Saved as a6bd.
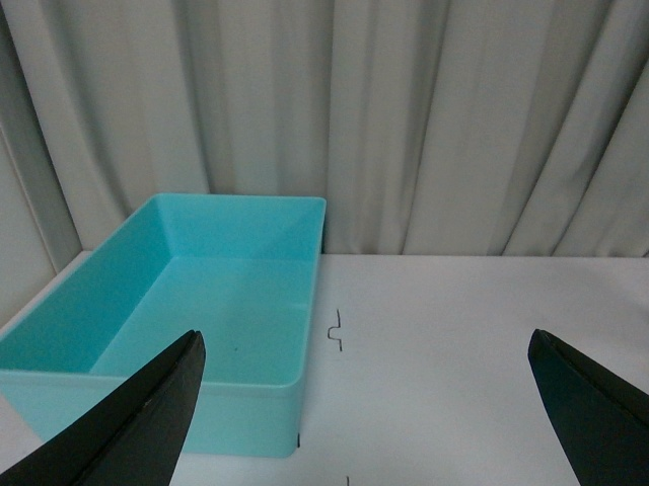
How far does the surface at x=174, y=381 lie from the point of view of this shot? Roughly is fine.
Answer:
~82 millimeters
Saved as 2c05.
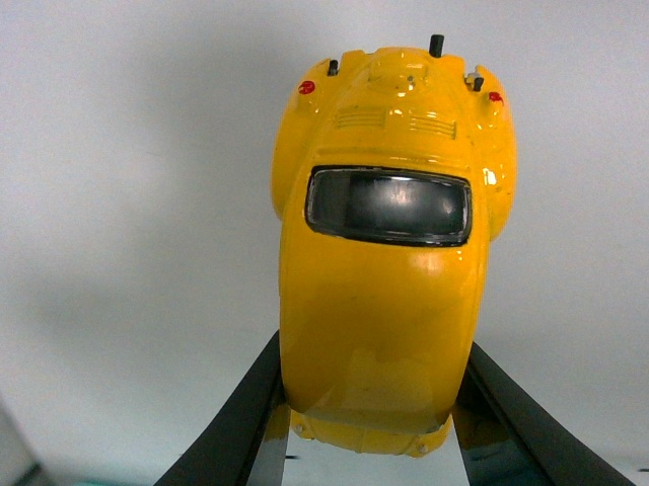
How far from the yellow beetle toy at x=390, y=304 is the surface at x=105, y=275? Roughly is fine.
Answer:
~178 millimeters
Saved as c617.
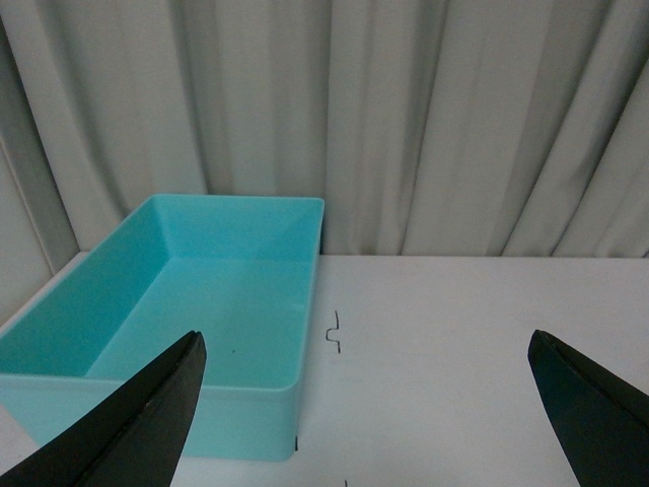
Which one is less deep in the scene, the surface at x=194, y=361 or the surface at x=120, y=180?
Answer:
The surface at x=194, y=361
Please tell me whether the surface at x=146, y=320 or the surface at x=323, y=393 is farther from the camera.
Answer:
The surface at x=146, y=320
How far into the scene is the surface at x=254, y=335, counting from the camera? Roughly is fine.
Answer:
~464 millimeters
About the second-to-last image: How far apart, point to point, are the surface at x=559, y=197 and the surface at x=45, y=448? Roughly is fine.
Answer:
~345 millimeters
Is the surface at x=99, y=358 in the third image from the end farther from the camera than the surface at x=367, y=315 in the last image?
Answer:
No
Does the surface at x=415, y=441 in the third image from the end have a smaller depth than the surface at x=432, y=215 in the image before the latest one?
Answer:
No
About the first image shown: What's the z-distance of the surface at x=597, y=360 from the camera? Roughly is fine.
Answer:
~447 millimeters
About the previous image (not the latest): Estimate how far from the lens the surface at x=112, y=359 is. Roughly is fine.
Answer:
~222 millimeters
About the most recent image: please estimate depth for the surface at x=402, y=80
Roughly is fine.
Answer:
~473 millimeters
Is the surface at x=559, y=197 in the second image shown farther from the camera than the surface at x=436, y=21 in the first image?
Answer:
No
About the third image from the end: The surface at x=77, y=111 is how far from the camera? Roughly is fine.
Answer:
~500 millimeters
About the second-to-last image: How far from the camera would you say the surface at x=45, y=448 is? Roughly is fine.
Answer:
~279 millimeters
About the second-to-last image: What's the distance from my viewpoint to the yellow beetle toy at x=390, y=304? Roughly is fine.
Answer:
~66 millimeters
